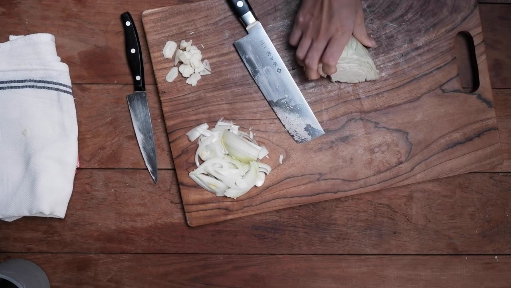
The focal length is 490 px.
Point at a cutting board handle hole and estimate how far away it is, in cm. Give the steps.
Location: (466, 61)
Edge pixels: (462, 31), (471, 92)
Size in pixels = sqrt((471 - 462)^2 + (92 - 31)^2) = 62 px
Actual size ≈ 8.5 cm
Depth = focal length * actual size / size in pixels = 490 * 8.5 / 62 = 67.2 cm
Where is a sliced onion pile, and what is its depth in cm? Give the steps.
Location: (228, 159)
Edge pixels: (193, 129), (259, 186)
Size in pixels = sqrt((259 - 193)^2 + (186 - 129)^2) = 87 px
Actual size ≈ 11.3 cm
Depth = focal length * actual size / size in pixels = 490 * 11.3 / 87 = 63.6 cm
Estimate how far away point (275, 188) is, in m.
0.636
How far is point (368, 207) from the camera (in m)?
0.658
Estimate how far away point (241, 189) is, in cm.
62.0
